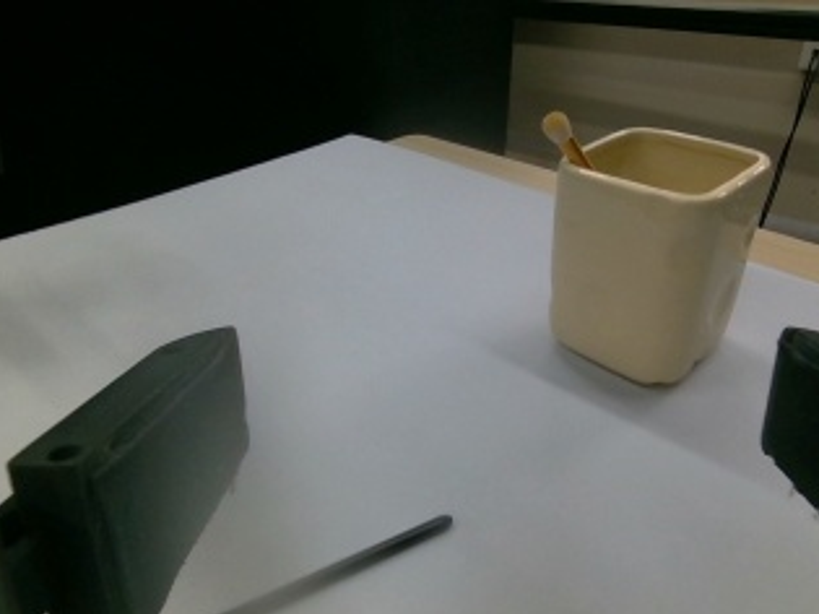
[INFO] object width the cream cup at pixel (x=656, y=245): 97 millimetres
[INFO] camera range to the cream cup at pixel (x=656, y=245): 250 millimetres
